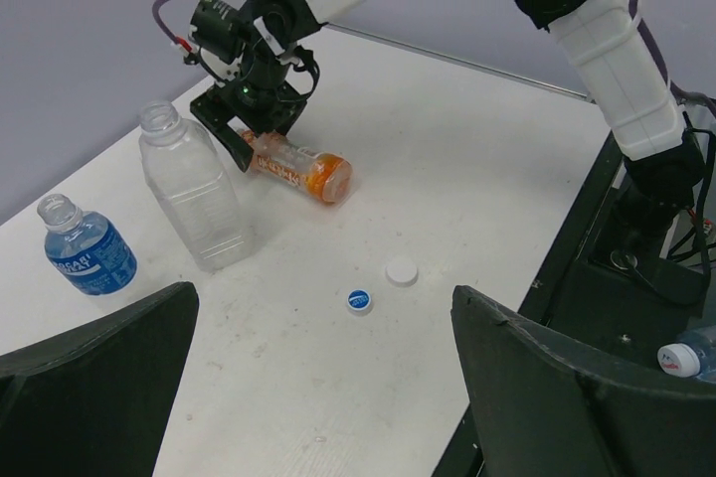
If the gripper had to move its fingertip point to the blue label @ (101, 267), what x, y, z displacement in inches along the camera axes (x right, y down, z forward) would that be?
(-8.9, 0.3, 10.6)
